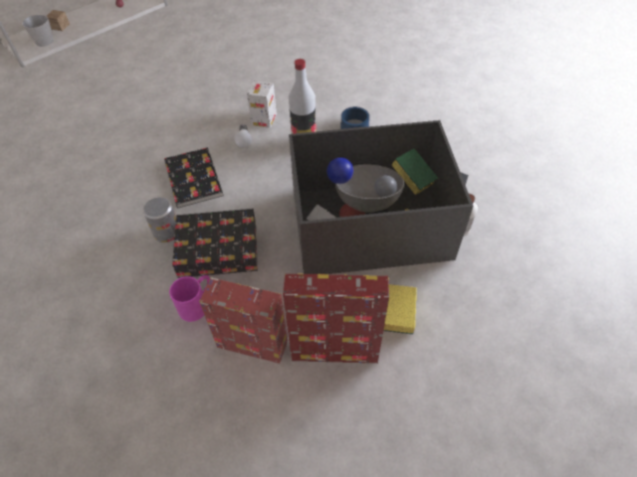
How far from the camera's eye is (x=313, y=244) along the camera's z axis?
4.148 feet

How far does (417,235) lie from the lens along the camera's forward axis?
1283 millimetres

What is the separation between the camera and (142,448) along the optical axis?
112.0 centimetres

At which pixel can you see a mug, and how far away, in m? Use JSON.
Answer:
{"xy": [185, 293], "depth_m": 1.318}

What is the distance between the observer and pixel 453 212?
1227mm

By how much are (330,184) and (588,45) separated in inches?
46.72

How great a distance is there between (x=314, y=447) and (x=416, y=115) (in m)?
1.099

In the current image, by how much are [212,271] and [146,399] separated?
1.140 feet

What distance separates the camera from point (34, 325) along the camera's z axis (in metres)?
1.301

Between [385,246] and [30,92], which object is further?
[30,92]

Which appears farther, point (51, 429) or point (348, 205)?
point (348, 205)

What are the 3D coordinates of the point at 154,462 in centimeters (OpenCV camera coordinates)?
(-34.0, 46.5, 110.3)

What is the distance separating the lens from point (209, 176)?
156.9 cm

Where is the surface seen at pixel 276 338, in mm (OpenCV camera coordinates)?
(-90, 213, 1131)

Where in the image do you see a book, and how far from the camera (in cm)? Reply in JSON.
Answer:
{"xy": [193, 177], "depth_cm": 156.8}

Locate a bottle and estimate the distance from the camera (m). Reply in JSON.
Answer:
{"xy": [302, 101], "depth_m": 1.491}

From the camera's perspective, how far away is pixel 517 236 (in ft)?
4.720

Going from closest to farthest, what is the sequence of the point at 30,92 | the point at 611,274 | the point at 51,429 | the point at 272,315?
the point at 272,315 → the point at 51,429 → the point at 611,274 → the point at 30,92

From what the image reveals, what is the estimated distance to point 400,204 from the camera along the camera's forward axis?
1510 mm

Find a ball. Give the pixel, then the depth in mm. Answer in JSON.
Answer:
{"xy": [339, 171], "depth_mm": 1327}

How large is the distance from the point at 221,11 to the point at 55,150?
0.905 meters
